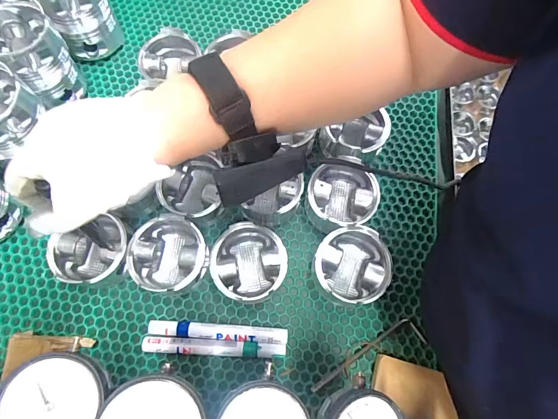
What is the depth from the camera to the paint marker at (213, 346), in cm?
36.6
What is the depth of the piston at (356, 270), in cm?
38.1
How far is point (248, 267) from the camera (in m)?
0.357
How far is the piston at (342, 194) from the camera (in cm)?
40.5
